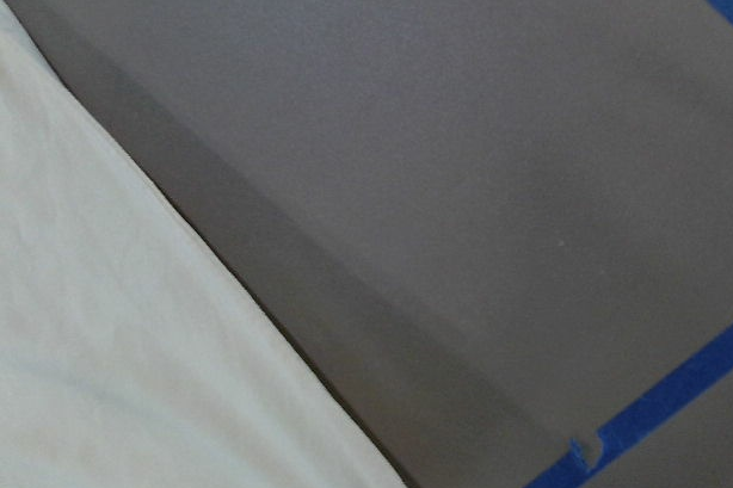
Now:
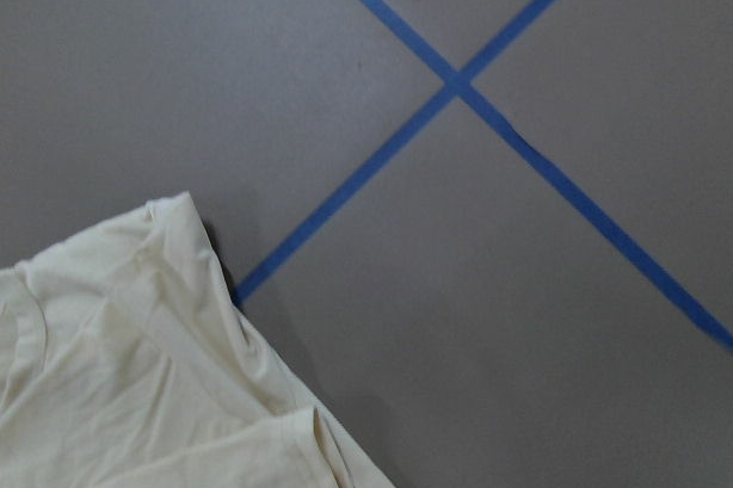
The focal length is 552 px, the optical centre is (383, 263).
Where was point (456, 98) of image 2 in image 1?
out of view
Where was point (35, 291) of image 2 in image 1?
out of view
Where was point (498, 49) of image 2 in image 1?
out of view
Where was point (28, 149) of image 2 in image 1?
out of view
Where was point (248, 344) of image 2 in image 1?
out of view
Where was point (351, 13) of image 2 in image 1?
out of view
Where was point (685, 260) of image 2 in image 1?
out of view
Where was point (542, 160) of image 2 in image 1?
out of view
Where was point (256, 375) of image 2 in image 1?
out of view
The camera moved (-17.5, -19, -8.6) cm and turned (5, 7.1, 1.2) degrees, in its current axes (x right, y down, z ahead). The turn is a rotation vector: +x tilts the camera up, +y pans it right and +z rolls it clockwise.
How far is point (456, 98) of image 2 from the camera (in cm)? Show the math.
In image 1: out of view, so can't triangulate
Estimated depth ≈ 33.0 cm
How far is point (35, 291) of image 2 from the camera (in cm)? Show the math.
In image 1: out of view, so can't triangulate
Estimated depth ≈ 34.5 cm
